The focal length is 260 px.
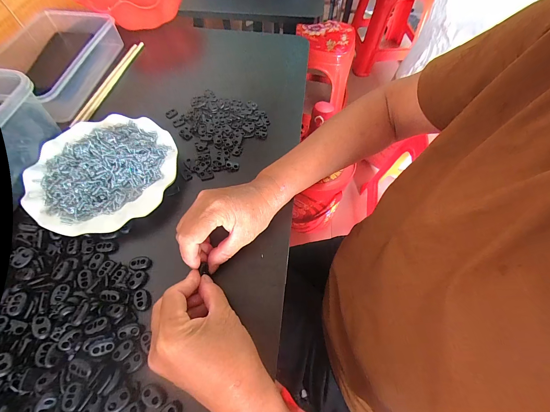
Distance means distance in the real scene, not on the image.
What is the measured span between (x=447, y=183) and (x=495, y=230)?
66 millimetres

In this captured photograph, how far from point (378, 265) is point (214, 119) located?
31.5 cm

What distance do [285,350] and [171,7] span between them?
0.67m

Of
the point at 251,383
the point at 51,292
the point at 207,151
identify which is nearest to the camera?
the point at 251,383

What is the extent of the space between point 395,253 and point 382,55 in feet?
5.47

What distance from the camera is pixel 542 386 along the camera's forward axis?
0.437ft

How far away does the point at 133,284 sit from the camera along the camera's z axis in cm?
28.4

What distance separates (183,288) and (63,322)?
0.13m

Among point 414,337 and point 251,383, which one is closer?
point 251,383

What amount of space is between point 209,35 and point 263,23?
0.438 ft

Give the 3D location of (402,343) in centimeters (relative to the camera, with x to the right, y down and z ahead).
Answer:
(11.9, 12.8, 24.1)

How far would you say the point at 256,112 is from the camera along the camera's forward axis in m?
0.42

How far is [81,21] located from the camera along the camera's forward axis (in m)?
0.51

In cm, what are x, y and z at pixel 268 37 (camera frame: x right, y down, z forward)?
(-1.4, -35.2, 53.9)

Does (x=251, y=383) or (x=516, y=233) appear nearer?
(x=516, y=233)

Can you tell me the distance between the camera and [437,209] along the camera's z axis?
238 mm

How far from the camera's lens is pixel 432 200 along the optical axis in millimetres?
248

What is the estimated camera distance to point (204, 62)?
0.61m

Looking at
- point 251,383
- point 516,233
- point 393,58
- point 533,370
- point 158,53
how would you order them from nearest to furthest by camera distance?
point 533,370, point 516,233, point 251,383, point 158,53, point 393,58

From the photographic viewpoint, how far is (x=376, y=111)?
1.094 ft

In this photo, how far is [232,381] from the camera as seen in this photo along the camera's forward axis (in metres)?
0.20

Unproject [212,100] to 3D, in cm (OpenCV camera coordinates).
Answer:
(-10.3, -17.5, 42.9)

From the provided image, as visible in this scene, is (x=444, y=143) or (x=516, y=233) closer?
(x=516, y=233)
